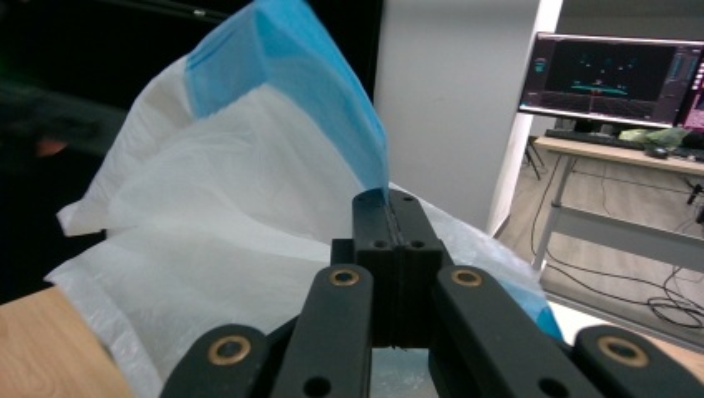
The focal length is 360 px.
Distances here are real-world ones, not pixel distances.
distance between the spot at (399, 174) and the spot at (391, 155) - 0.12 m
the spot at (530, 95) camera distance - 1.68 m
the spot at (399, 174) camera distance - 2.05 m
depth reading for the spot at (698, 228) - 2.74 m
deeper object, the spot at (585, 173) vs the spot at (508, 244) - The spot at (585, 173)
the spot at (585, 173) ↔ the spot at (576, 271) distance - 2.69 m
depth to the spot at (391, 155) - 2.05 m
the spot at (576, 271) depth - 1.94 m
